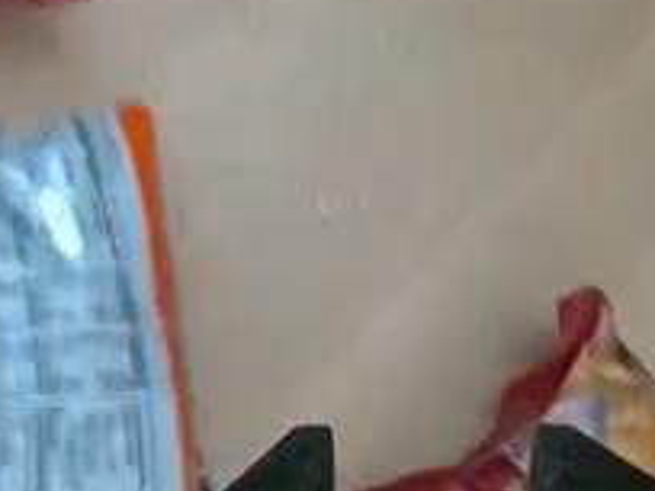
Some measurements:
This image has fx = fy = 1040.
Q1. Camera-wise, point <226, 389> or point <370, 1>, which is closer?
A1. Point <226, 389>, I think.

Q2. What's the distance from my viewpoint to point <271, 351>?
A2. About 29.3 centimeters.

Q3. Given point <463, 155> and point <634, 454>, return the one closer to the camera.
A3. Point <634, 454> sits closer.

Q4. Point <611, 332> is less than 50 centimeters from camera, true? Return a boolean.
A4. true

